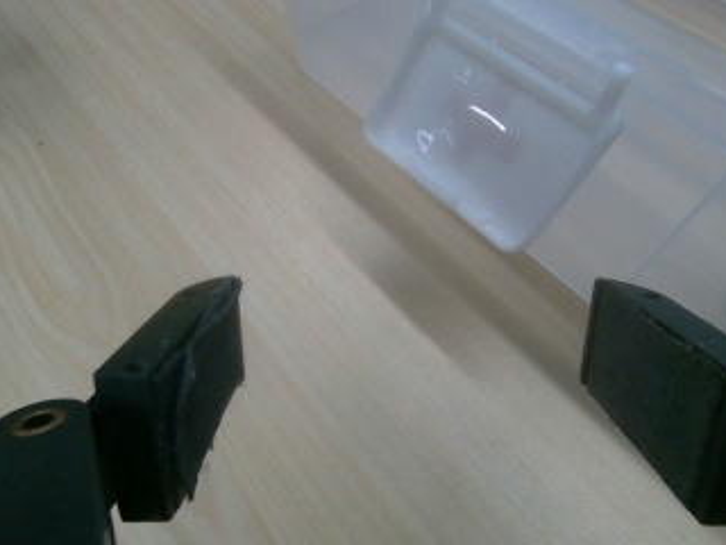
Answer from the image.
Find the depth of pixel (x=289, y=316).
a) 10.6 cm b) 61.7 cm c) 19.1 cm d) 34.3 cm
c
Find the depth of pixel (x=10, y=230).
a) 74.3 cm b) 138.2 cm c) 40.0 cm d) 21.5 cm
d
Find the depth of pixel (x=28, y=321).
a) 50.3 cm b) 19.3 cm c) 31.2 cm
b
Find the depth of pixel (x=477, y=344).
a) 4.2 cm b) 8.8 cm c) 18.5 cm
c
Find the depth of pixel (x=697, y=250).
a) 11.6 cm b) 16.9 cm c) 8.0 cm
b
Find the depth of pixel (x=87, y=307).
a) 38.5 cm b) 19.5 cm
b
